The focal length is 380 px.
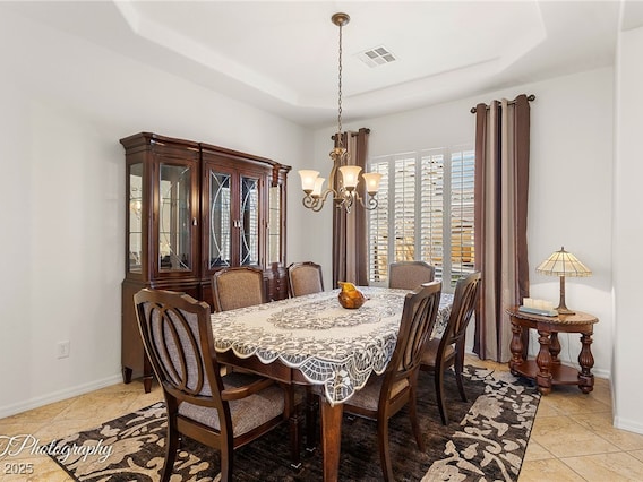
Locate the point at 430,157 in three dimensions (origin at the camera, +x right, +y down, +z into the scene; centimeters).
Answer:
(126, -96, 428)

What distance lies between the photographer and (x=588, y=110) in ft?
11.1

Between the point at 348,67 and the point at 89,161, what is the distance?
2.44 m

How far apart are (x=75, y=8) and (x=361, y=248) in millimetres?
3443

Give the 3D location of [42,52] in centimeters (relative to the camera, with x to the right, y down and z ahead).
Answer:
(-206, -139, 284)

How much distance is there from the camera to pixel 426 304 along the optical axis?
1.94 metres

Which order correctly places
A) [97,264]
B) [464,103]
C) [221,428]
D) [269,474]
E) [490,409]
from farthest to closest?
[464,103] → [97,264] → [490,409] → [269,474] → [221,428]

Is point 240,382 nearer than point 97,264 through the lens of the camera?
Yes

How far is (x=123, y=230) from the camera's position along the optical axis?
10.9ft

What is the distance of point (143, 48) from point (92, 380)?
2772 mm

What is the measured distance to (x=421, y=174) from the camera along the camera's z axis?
171 inches

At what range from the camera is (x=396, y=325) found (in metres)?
2.14

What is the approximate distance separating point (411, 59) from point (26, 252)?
11.6 ft

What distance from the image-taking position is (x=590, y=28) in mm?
2711

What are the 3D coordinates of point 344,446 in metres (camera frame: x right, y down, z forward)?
(0.14, 1.21, 2.20)

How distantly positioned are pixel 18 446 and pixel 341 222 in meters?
3.57

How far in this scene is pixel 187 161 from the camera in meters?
3.32

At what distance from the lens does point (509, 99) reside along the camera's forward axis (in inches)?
149

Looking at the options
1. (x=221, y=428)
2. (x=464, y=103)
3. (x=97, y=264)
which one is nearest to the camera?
(x=221, y=428)

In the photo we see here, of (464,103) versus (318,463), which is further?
(464,103)

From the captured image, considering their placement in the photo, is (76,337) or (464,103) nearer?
(76,337)

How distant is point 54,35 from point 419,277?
3569 mm

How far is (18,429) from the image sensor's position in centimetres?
249
